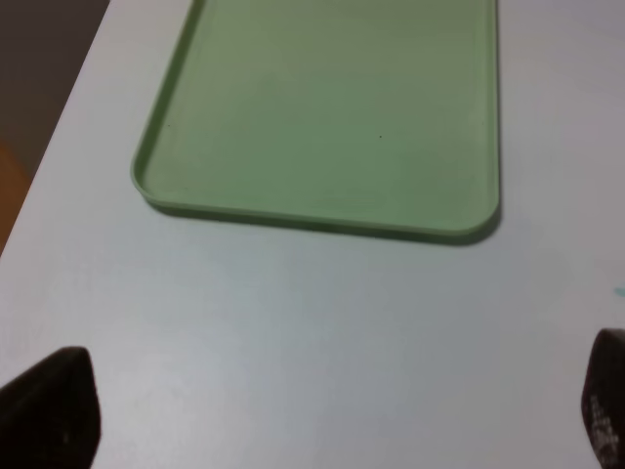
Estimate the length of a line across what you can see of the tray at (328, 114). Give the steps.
Physical size: about 27.0 cm
Edges: (149, 119), (497, 119)
Size in pixels = 497 - 149 = 348 px
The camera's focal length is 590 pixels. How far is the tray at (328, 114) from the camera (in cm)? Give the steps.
Distance = focal length * physical size / size in pixels = 590 * 27.0 / 348 = 45.8 cm
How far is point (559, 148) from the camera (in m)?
0.450
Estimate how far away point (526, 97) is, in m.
0.478
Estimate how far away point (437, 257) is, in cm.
40.2
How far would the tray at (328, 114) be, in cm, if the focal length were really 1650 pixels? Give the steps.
Distance = focal length * physical size / size in pixels = 1650 * 27.0 / 348 = 128.0 cm
